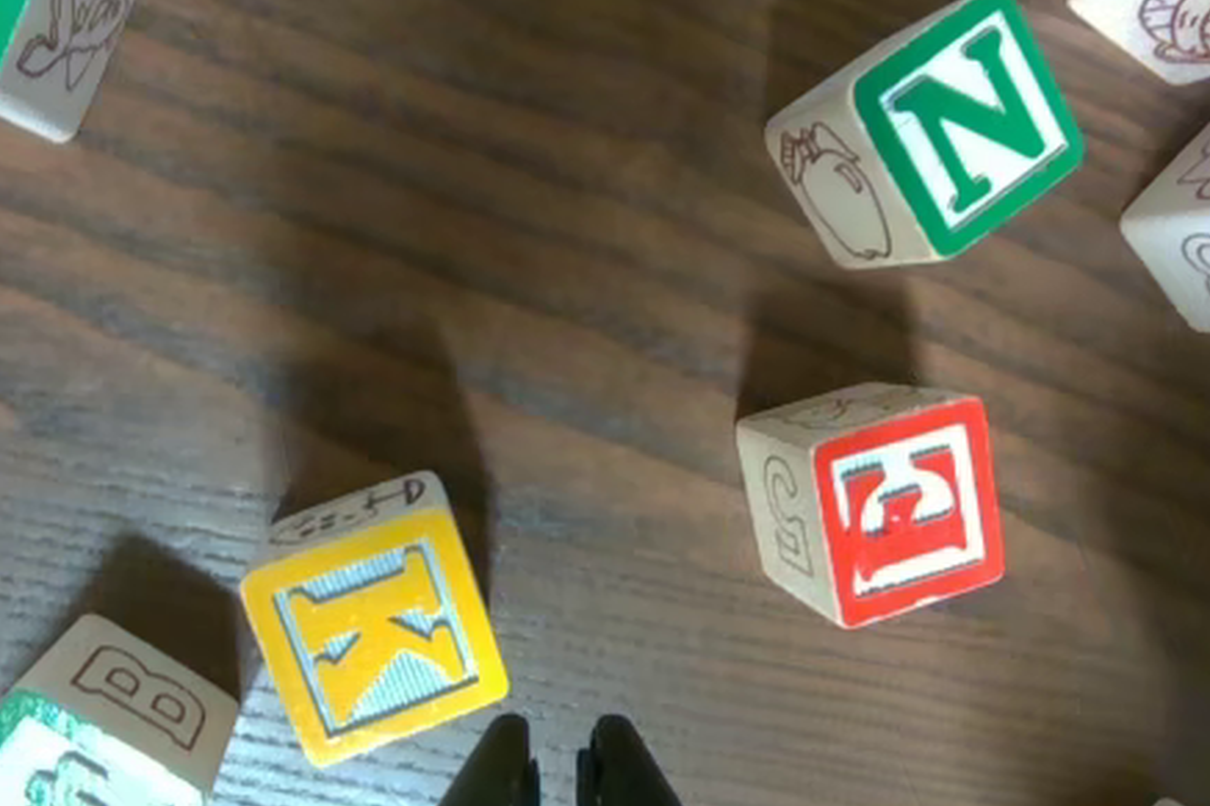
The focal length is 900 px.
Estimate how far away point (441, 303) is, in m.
0.149
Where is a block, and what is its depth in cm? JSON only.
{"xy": [923, 145], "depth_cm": 12.9}
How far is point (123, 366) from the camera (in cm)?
14.1
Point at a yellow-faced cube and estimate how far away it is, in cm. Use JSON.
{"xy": [364, 602], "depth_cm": 12.3}
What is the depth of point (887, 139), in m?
0.127
